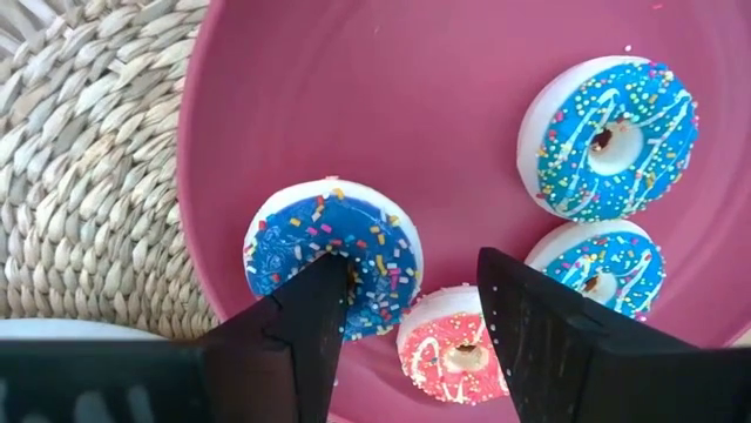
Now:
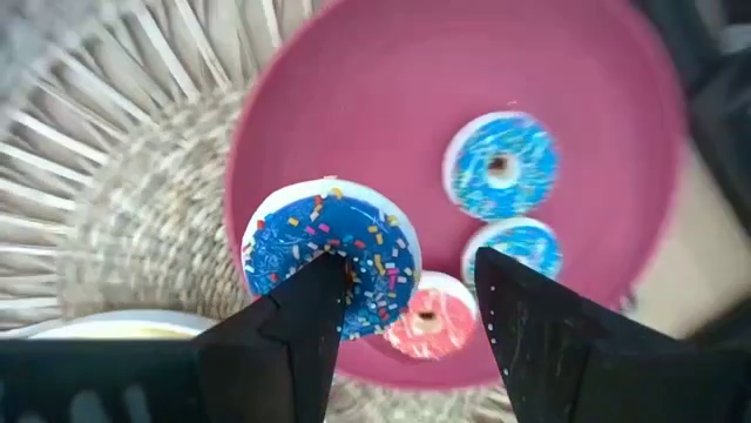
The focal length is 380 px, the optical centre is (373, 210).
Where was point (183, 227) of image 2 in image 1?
[118, 200]
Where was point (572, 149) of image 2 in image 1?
[713, 123]
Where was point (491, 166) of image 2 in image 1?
[596, 139]
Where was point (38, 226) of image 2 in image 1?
out of view
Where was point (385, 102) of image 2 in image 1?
[447, 24]
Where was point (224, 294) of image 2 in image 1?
[180, 299]
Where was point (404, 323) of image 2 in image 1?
[436, 357]
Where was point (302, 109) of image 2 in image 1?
[314, 19]
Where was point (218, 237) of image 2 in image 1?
[173, 219]
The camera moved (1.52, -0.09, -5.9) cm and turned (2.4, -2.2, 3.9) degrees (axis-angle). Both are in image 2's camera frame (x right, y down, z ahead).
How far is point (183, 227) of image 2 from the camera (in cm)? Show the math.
Match in image 1: (118, 200)
Lens distortion: small
With the camera's turn undone = (118, 200) rotated by (-2.4, 2.2, -3.9) degrees = (139, 232)
Disparity in x = 139 - 183 = -44 px
Pixels from centre = 139 - 373 = -234 px
Depth = (focal length * move right - pixels from centre * move ahead) / disparity = (380 * 1.52 - (-234) * (-5.9)) / (-44) = (577.6 - 1380.6) / (-44) = -803 / (-44) = 18.2 cm
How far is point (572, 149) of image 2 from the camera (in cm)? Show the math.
Match in image 1: (713, 123)
Lens distortion: small
With the camera's turn undone = (713, 123) rotated by (-2.4, 2.2, -3.9) degrees = (730, 113)
Disparity in x = 730 - 572 = 158 px
Pixels from centre = 730 - 373 = 357 px
Depth = (focal length * move right - pixels from centre * move ahead) / disparity = (380 * 1.52 - 357 * (-5.9)) / 158 = (577.6 - (-2106.3)) / 158 = 2683.9 / 158 = 17.0 cm
